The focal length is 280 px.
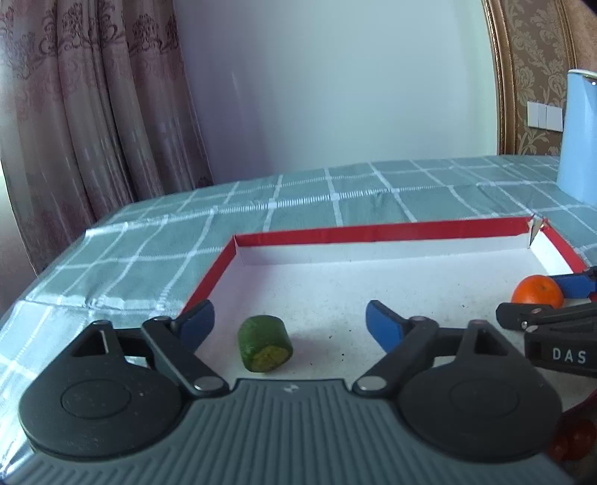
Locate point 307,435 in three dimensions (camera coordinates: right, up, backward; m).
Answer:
(0.003, -0.037, -0.042)

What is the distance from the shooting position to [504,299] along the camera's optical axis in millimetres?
172

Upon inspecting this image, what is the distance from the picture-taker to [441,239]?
0.763 feet

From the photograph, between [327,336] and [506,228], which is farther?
[506,228]

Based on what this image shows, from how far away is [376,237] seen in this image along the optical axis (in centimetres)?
24.6

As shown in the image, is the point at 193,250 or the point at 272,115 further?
the point at 272,115

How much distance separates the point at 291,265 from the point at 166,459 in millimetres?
233

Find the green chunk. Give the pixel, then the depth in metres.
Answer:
(266, 349), 0.150 metres

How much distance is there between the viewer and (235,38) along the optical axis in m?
0.911

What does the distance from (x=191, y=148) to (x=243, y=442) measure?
1.283 metres

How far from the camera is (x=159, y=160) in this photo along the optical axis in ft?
3.377

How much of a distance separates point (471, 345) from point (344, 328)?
12.4cm

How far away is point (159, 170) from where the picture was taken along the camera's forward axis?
1.046 meters

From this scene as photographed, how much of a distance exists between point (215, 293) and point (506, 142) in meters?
1.005

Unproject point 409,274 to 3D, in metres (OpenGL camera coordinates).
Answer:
(0.103, -0.033, -0.226)

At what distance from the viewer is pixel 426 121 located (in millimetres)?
877

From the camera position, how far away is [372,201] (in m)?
0.369

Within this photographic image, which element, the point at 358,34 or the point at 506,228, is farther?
the point at 358,34
